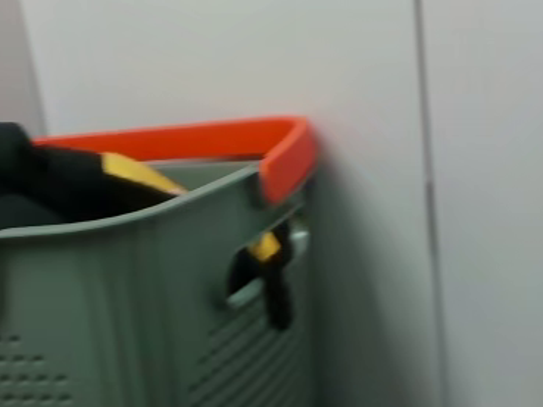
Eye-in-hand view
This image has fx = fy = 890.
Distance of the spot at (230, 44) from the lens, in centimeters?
60.3 cm
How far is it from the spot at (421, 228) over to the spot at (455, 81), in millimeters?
89 mm
